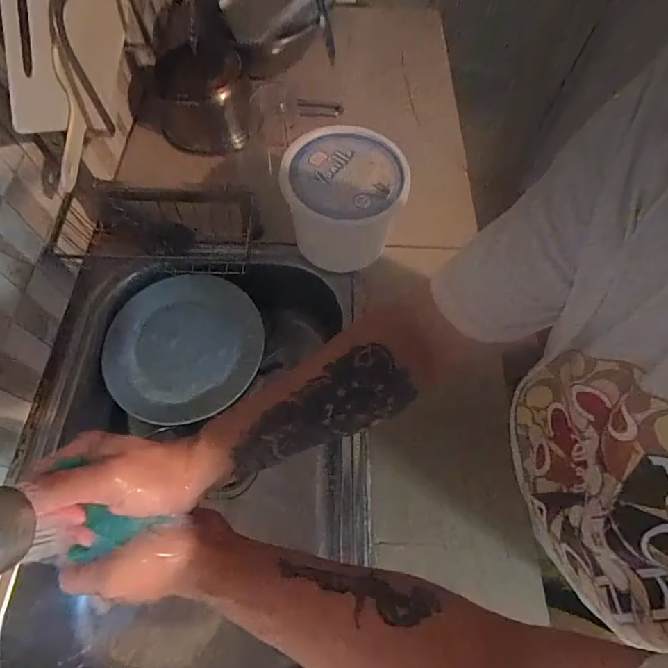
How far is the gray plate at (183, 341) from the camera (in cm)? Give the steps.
Endpoints: (101, 350), (264, 350)
Actual size ≈ 23.5 cm
Apparent size = 264 - 101 = 163 px
Focal length ≈ 410 px
Distance = focal length × actual size / apparent size = 410 × 23.5 / 163 = 59.1 cm
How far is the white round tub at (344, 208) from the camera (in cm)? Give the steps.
Endpoints: (344, 125), (344, 273)
Actual size ≈ 20.4 cm
Apparent size = 273 - 125 = 148 px
Distance = focal length × actual size / apparent size = 410 × 20.4 / 148 = 56.5 cm
